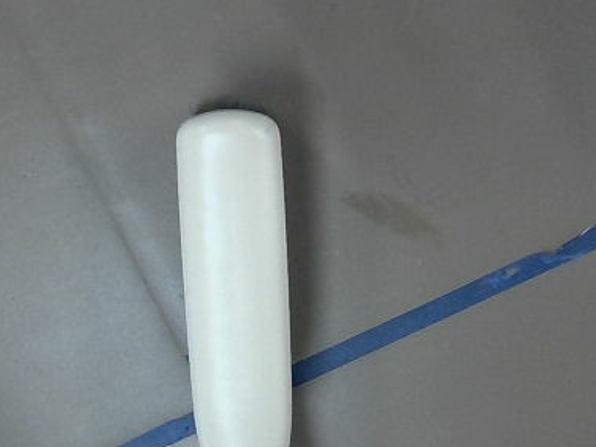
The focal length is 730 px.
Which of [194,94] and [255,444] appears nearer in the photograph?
[255,444]

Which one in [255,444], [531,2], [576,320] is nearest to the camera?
[255,444]

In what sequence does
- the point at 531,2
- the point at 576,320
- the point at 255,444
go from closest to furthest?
1. the point at 255,444
2. the point at 531,2
3. the point at 576,320

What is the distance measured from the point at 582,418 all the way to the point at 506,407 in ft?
0.11

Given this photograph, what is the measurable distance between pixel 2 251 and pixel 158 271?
6.6 cm

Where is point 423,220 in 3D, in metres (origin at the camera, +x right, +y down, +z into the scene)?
(0.052, -0.001, 0.301)

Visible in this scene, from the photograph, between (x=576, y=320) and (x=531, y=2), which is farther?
(x=576, y=320)

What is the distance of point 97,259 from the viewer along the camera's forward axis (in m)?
0.30

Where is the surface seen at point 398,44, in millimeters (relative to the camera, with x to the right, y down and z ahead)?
(40, -72, 290)

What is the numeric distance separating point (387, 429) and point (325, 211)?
99mm

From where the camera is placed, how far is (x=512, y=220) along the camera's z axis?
301 millimetres

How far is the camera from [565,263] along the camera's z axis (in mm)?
304

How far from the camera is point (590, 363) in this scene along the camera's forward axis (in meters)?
0.31

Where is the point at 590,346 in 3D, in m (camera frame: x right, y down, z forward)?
(0.123, 0.052, 0.310)

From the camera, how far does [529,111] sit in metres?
0.29

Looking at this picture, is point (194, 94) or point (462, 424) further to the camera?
point (462, 424)

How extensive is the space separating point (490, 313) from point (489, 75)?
9.9 centimetres

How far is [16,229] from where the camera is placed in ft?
0.99

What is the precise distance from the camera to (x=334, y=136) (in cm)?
29.6

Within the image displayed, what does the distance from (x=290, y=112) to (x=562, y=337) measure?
14.8 cm

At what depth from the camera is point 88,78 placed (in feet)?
0.96

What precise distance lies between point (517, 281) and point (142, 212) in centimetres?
15.8

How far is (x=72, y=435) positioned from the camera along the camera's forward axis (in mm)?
315
